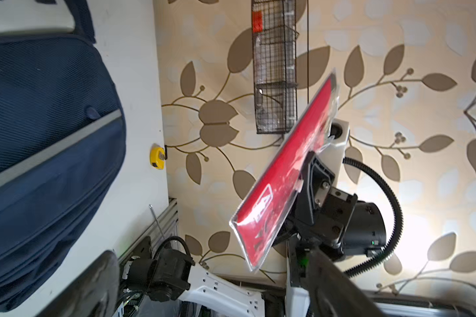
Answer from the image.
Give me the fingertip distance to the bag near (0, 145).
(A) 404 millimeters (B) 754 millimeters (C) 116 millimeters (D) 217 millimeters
D
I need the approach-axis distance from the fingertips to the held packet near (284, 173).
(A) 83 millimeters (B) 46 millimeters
A
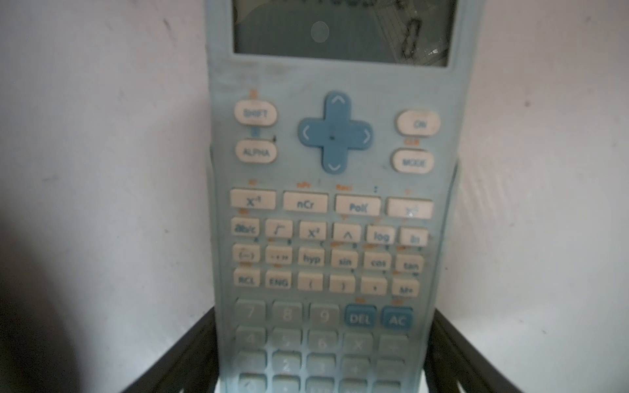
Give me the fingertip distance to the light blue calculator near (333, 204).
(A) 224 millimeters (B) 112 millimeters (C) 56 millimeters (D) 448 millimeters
C
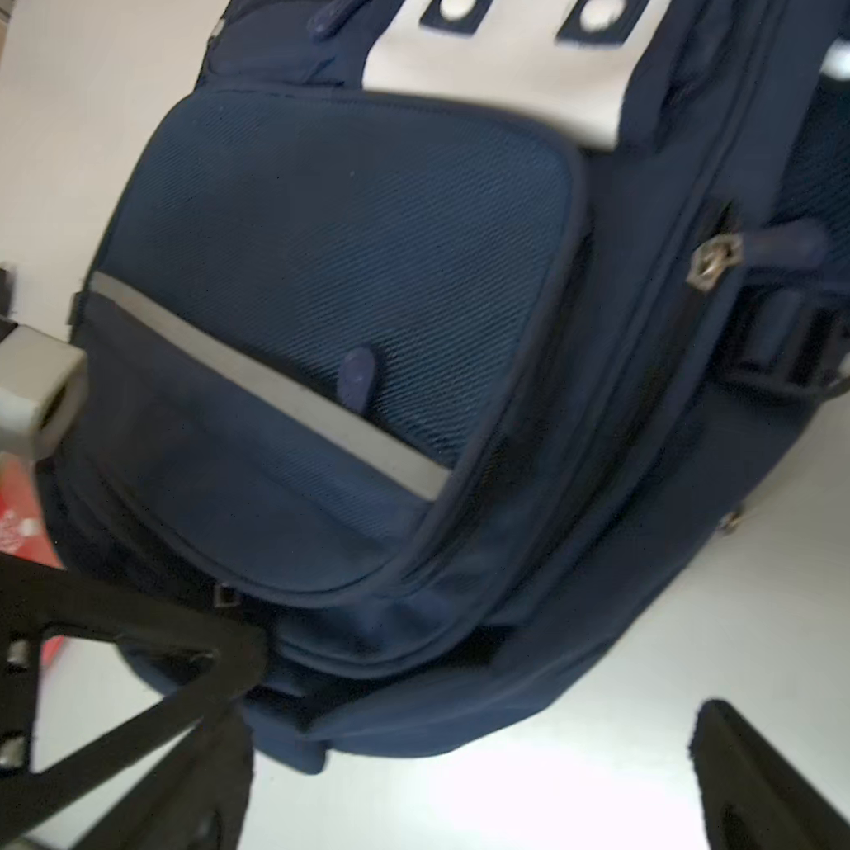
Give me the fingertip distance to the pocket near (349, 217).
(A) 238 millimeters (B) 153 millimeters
B
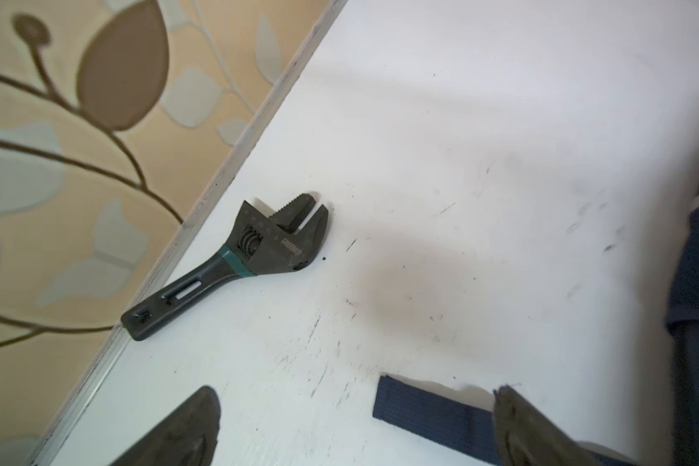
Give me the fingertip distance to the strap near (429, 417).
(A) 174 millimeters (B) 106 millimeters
B
